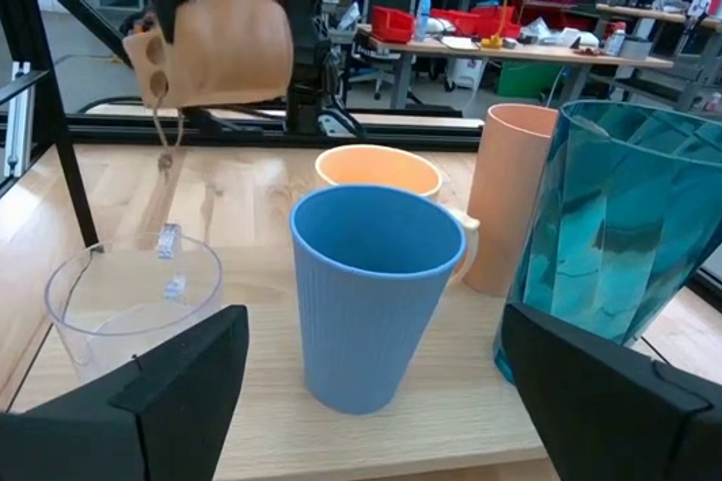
Toward the teal tumbler at pixel (650, 189): must the blue cup at pixel (379, 242) shift left or right in the frame?
right

Does forward motion of 20 cm put the gripper's fingertips on the near side of the point level with the blue cup at pixel (379, 242)?
no

In the photo, does the teal tumbler at pixel (650, 189) lie right or left of the tan mug at pixel (354, 163)?
right

Tell me: is the teal tumbler at pixel (650, 189) closer to or farther from the camera than the tan mug at pixel (354, 163)?
closer

To reach the tan mug at pixel (354, 163) in this image, which way should the blue cup at pixel (379, 242) go vertically?
up

